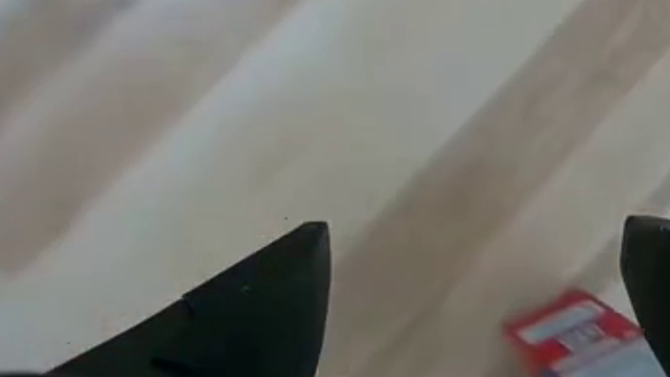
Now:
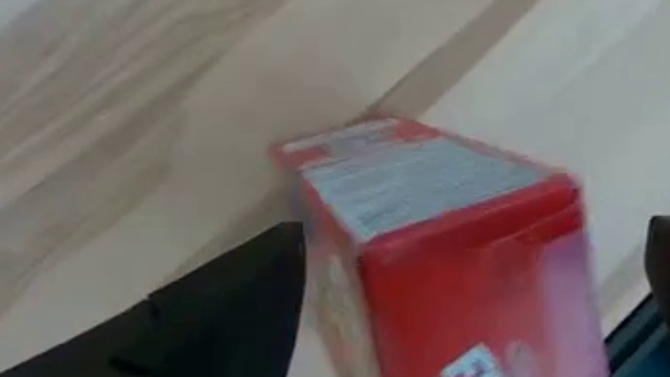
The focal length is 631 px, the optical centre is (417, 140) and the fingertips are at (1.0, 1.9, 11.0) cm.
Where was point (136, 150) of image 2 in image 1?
[415, 344]
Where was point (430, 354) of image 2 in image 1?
out of view
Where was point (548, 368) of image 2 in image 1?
out of view
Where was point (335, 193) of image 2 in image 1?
out of view
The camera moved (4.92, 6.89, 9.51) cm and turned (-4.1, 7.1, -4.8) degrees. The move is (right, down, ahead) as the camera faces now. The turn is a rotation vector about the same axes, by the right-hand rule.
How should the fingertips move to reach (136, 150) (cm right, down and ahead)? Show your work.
In image 1: (415, 344)
Lens distortion: small
With the camera's turn undone = (415, 344) rotated by (4.1, -7.1, 4.8) degrees = (322, 293)
Disparity in x = 322 − 136 = 186 px
Pixels from centre = 322 − 417 = -95 px
Depth = (focal length × move right − pixels from centre × move ahead) ÷ disparity = (631 × 4.92 − (-95) × 9.51) ÷ 186 = (3104.52 − (-903.45)) ÷ 186 = 4007.97 ÷ 186 = 21.5 cm
Right of the camera = (x − centre x) × depth ÷ focal length = (136 − 417) × 21.5 ÷ 631 = -9.6 cm
Down from the camera = (y − centre y) × depth ÷ focal length = (150 − 140) × 21.5 ÷ 631 = 0.3 cm
Offset = (right, down, depth) − fingertips = (-9.6, 0.3, 21.5) − (1.0, 1.9, 11.0) = (-10.6, -1.6, 10.5) cm
Between the fingers? no
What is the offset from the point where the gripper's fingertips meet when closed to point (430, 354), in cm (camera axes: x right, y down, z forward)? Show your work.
In image 1: out of view, so can't triangulate
Depth by eye ≈ 11.8 cm
Right of the camera = (x − centre x) × depth ÷ focal length = (430 − 417) × 11.8 ÷ 631 = 0.2 cm
Down from the camera = (y − centre y) × depth ÷ focal length = (354 − 140) × 11.8 ÷ 631 = 4.0 cm
Offset = (right, down, depth) − fingertips = (0.2, 4.0, 11.8) − (1.0, 1.9, 11.0) = (-0.8, 2.1, 0.8) cm
Between the fingers? no
